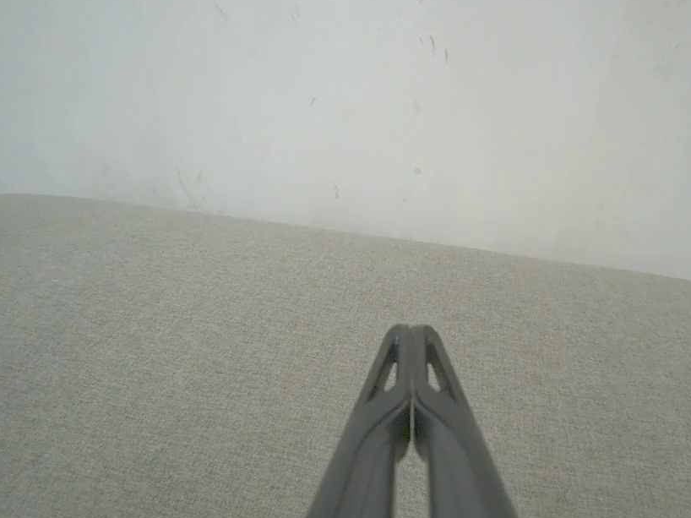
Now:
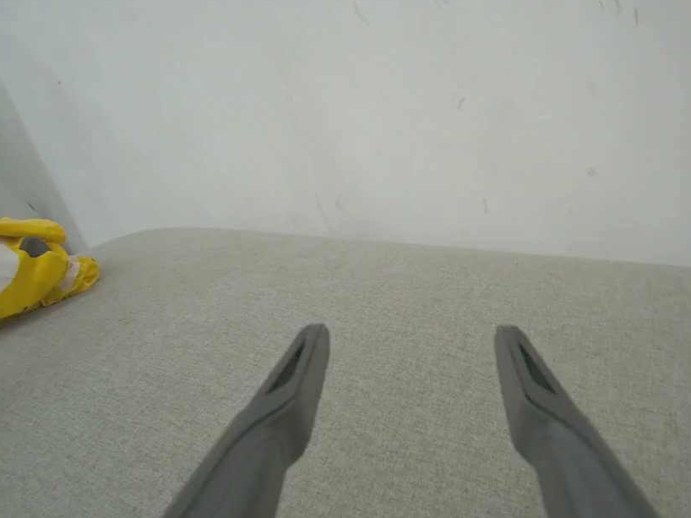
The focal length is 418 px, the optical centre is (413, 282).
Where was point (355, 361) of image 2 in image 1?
[210, 312]
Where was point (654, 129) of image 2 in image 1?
[460, 142]
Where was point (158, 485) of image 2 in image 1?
[52, 402]
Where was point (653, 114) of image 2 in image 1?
[459, 131]
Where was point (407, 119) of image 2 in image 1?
[266, 109]
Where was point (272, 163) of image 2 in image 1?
[129, 134]
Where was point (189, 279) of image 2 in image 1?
[50, 247]
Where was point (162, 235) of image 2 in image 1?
[8, 202]
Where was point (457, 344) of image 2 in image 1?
[291, 300]
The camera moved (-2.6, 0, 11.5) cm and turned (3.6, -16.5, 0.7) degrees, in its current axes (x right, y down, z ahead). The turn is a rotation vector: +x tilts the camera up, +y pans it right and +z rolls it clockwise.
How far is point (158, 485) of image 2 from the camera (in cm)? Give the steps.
Same point in image 1: (52, 402)
Lens distortion: too large to triangulate
Depth ~ 19.9 cm
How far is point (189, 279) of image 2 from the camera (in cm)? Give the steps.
Same point in image 1: (50, 247)
Lens distortion: too large to triangulate
Depth ~ 39.9 cm
